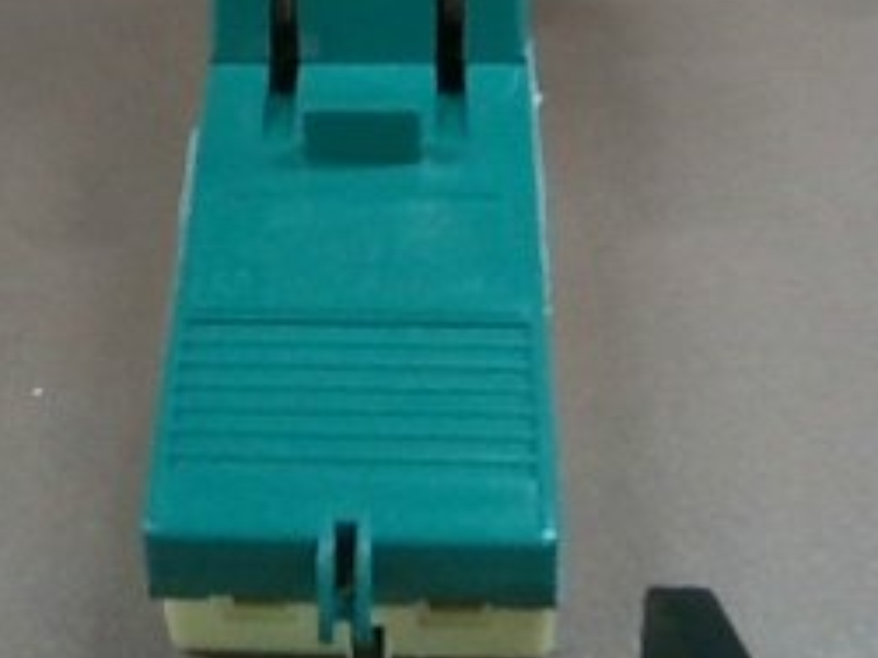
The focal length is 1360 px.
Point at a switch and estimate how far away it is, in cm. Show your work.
Position in the image: (355, 299)
Endpoints: (187, 175), (543, 175)
Apparent span = 543 - 187 = 356 px
Physical span: about 4.4 cm
Depth = focal length * physical span / apparent span = 1360 * 4.4 / 356 = 16.8 cm
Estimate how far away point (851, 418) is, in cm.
17.4
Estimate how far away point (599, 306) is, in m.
0.188
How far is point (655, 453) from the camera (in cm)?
17.2
